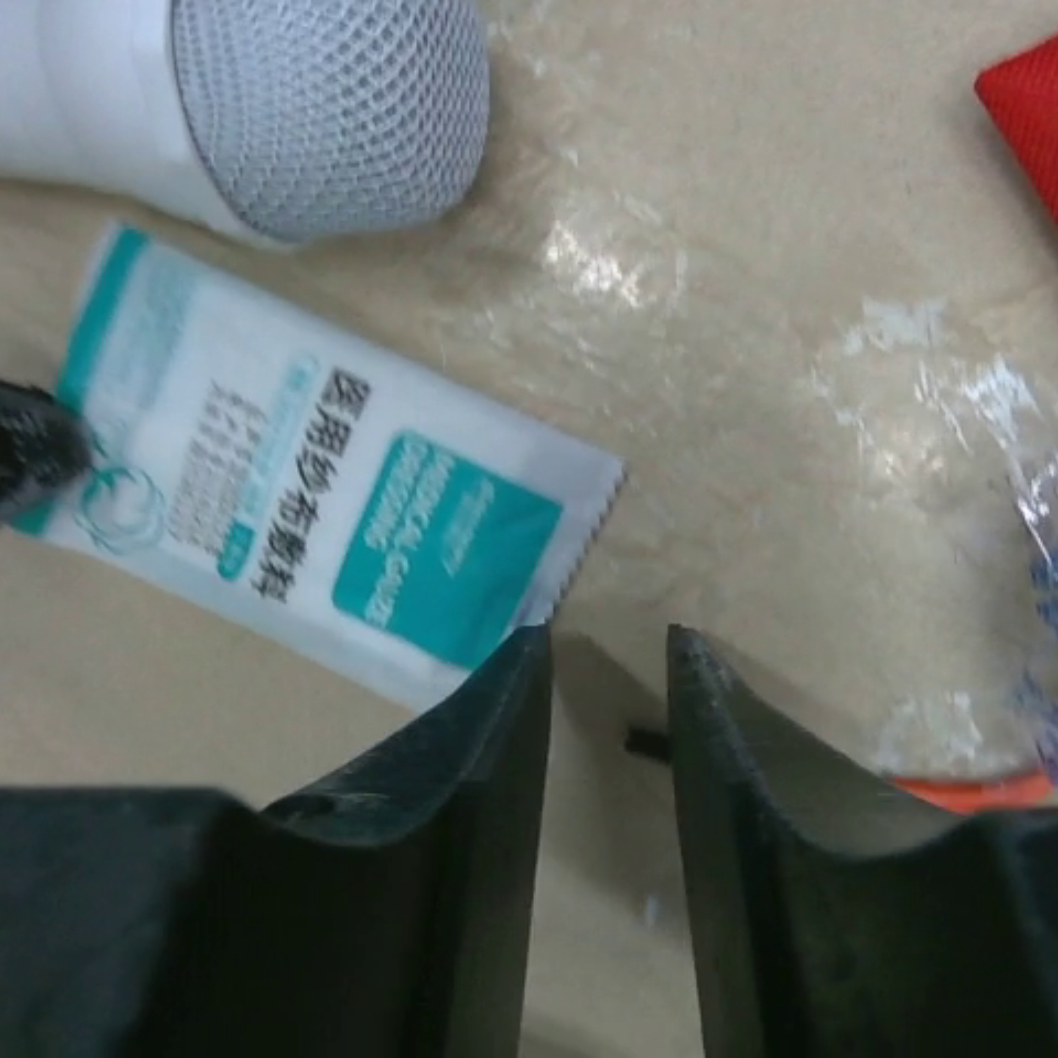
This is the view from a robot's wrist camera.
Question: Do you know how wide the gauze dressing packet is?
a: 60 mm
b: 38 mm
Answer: a: 60 mm

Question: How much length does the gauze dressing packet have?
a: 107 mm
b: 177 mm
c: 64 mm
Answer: a: 107 mm

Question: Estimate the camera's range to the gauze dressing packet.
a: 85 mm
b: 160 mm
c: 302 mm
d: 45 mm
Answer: b: 160 mm

